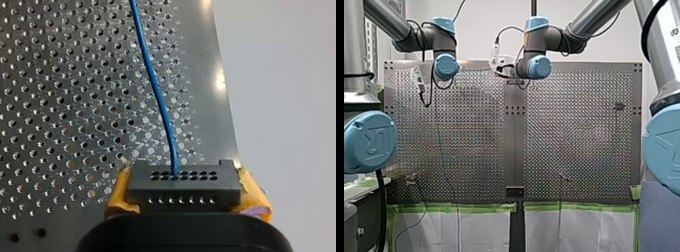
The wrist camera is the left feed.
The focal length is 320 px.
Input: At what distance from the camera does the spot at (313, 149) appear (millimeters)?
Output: 426 millimeters
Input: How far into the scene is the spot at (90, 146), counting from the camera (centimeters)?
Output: 39.6 centimeters
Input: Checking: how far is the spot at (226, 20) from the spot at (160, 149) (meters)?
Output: 0.199 meters
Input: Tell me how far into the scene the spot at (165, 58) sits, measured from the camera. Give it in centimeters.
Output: 41.9 centimeters
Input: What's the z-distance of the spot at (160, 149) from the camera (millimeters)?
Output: 401 millimeters
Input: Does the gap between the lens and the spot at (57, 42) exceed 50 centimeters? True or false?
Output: false
